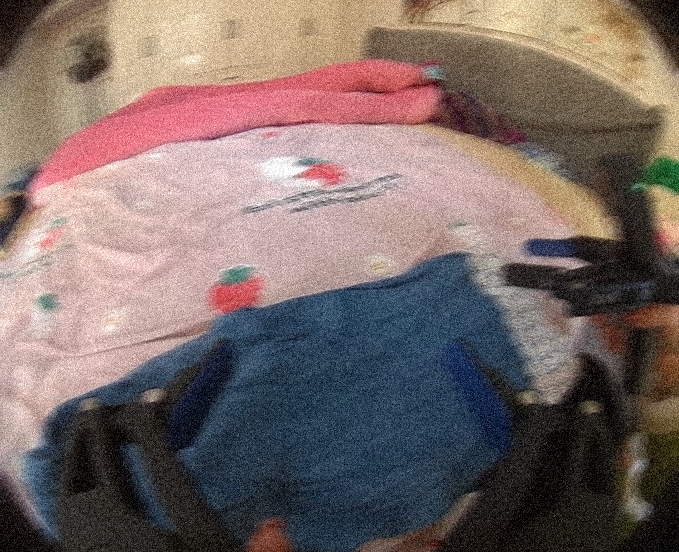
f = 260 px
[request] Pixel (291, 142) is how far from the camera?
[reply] 0.532 m
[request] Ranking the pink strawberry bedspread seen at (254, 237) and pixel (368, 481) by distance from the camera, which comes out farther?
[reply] the pink strawberry bedspread seen at (254, 237)
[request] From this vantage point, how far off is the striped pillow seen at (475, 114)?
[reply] 0.879 m
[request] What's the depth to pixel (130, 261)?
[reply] 0.255 m
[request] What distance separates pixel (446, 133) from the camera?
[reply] 0.822 m
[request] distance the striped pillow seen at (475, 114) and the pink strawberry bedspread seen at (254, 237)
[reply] 1.109 m
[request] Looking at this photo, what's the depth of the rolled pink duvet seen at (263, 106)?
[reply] 0.586 m
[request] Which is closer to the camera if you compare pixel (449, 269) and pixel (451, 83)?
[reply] pixel (449, 269)
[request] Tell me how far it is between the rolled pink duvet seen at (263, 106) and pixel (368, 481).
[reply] 0.774 m
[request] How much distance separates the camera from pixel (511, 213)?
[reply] 0.389 m
